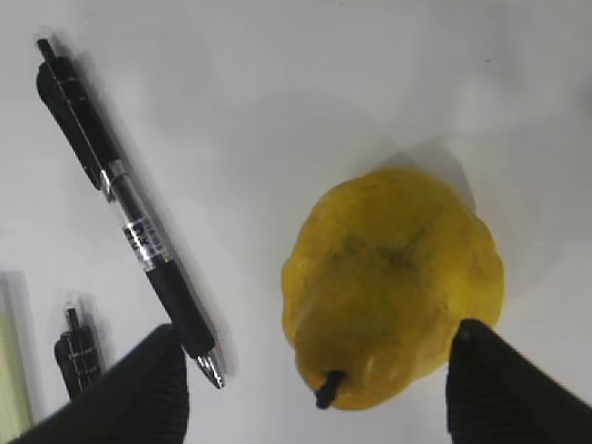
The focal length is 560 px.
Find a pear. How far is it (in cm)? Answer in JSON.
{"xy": [391, 281], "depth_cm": 14.9}
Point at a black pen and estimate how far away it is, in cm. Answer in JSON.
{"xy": [123, 214], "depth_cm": 21.4}
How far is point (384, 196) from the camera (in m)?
0.167
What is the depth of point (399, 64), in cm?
20.6
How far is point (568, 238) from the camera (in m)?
0.209
